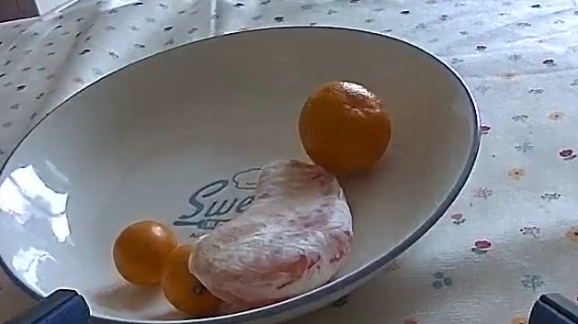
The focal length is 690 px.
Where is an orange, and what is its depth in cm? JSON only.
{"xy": [344, 128], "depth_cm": 29.2}
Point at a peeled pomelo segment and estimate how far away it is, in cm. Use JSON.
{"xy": [288, 245], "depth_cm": 22.7}
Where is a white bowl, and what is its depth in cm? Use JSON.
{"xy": [171, 141], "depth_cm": 34.4}
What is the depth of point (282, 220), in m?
0.246
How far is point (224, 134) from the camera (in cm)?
34.4
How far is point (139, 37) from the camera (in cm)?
49.6
